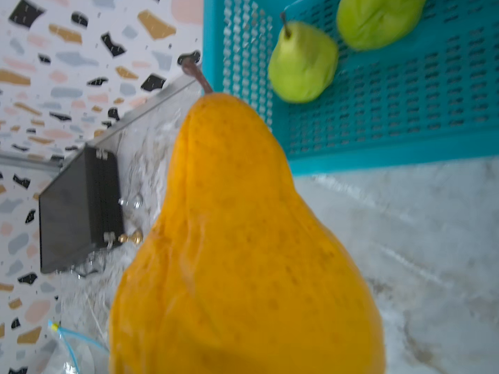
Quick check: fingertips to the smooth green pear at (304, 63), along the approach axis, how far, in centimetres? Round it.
~19 cm
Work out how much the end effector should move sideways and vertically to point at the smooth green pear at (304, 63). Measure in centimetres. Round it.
6 cm right, 10 cm up
